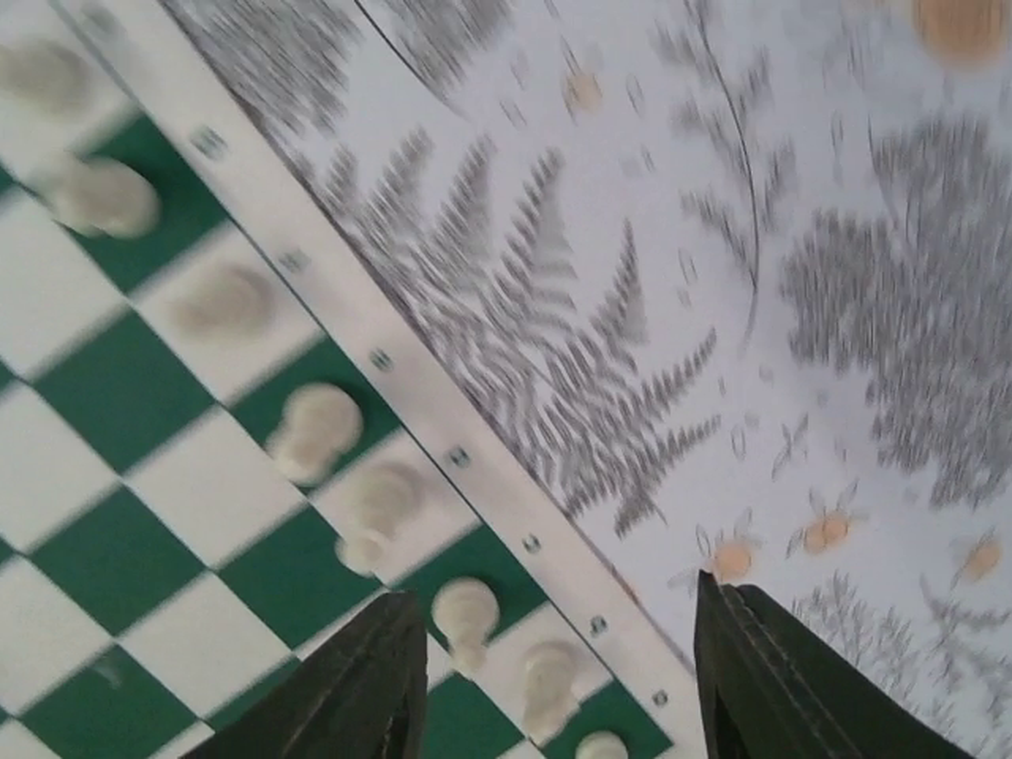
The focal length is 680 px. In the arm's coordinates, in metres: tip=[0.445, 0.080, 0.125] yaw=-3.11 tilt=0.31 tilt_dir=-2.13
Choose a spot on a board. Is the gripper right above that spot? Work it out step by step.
Board: at (120, 584)
Where the gripper would land: (512, 427)
Gap right in the picture ~ -0.118 m
Gap up in the picture ~ -0.042 m
Picture right, in the arm's axes = (cos(yaw), sin(yaw)) = (cos(-3.11), sin(-3.11)) = (-1.000, -0.032)
Picture up, in the arm's axes = (-sin(yaw), cos(yaw)) = (0.032, -1.000)
Move = gap right * picture right + gap up * picture up = -0.118 * (-1.000, -0.032) + (-0.042) * (0.032, -1.000) = (0.117, 0.046) m
New position = tip + move = (0.445, 0.080) + (0.117, 0.046) = (0.562, 0.126) m
Length of the move = sqrt(0.117**2 + 0.046**2) = 0.126 m
Lined up (within 0.02 m)? 0.126 >= 0.02, so no
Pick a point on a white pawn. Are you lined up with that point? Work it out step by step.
White pawn: at (465, 609)
Where the gripper would land: (512, 427)
Gap right in the picture ~ -0.017 m
Gap up in the picture ~ -0.055 m
Picture right, in the arm's axes = (cos(yaw), sin(yaw)) = (cos(-3.11), sin(-3.11)) = (-1.000, -0.032)
Picture up, in the arm's axes = (-sin(yaw), cos(yaw)) = (0.032, -1.000)
Move = gap right * picture right + gap up * picture up = -0.017 * (-1.000, -0.032) + (-0.055) * (0.032, -1.000) = (0.015, 0.056) m
New position = tip + move = (0.445, 0.080) + (0.015, 0.056) = (0.460, 0.136) m
Length of the move = sqrt(0.015**2 + 0.056**2) = 0.058 m
Lined up (within 0.02 m)? 0.058 >= 0.02, so no
